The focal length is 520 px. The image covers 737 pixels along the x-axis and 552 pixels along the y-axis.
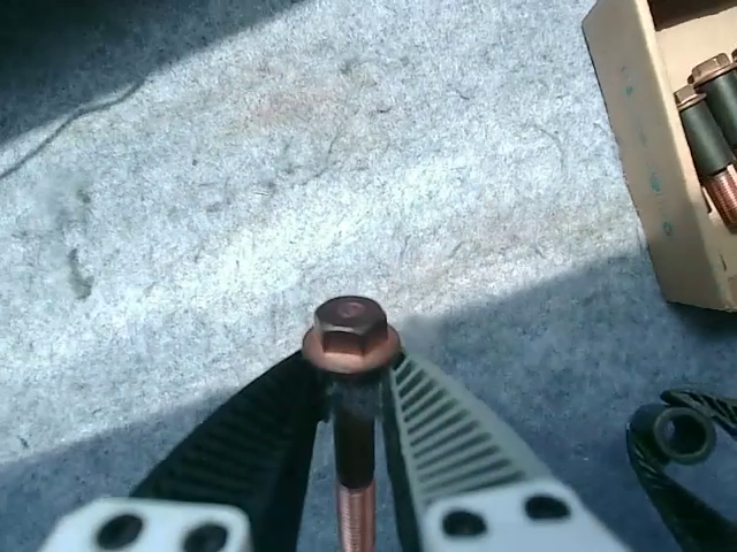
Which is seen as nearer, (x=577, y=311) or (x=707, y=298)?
(x=707, y=298)

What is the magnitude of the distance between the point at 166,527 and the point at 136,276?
0.243m

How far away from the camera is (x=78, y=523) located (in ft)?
0.234

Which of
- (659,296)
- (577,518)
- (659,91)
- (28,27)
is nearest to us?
(577,518)

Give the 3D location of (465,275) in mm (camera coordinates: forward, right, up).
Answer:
(277, 52, -1)

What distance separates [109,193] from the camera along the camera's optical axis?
0.291 m

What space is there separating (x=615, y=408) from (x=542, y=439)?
1.60 inches

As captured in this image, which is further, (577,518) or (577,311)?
(577,311)

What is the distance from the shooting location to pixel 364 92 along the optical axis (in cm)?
28.2

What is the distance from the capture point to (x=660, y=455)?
7.14 inches

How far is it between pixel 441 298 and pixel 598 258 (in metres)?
0.084

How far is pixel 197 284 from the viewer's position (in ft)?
0.942

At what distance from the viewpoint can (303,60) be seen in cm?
28.4

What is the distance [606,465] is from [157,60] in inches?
12.82

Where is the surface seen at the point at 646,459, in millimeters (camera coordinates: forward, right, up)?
(184, 98, -65)

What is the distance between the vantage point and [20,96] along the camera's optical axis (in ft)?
0.968

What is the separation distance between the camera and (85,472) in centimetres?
29.0

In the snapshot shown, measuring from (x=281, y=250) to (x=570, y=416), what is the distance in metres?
0.177

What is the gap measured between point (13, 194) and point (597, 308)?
1.075 feet

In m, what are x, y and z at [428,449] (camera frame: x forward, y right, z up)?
(0.090, 0.010, -0.030)

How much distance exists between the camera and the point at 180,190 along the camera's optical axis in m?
0.288

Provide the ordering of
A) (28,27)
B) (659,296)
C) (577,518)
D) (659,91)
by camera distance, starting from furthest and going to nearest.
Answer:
(28,27)
(659,296)
(659,91)
(577,518)
